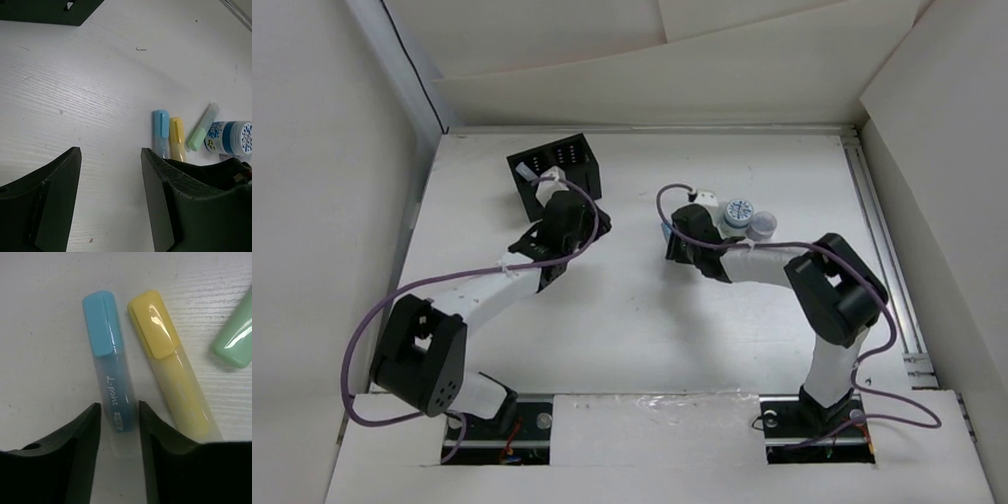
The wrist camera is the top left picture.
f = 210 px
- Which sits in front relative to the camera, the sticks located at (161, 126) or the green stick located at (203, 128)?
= sticks
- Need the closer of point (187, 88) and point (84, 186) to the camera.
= point (84, 186)
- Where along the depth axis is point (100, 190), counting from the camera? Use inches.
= 10.9
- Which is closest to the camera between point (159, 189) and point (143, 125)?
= point (159, 189)
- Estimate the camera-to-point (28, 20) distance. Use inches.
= 8.8
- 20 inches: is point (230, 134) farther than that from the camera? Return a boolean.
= False
